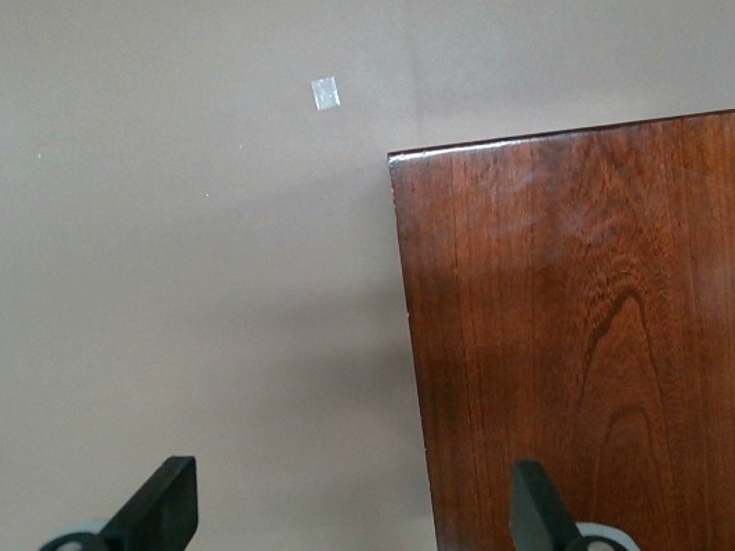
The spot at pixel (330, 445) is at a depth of 62.6 cm.
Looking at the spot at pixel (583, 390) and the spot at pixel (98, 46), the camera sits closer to the spot at pixel (583, 390).
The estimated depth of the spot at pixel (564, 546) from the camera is 11.3 cm.
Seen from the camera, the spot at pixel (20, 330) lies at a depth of 61.9 cm.
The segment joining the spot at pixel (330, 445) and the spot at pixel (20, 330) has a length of 37.6 cm.
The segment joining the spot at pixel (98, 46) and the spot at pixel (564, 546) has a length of 62.0 cm.
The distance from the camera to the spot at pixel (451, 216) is 36.3 cm.
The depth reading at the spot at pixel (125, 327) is 61.2 cm.
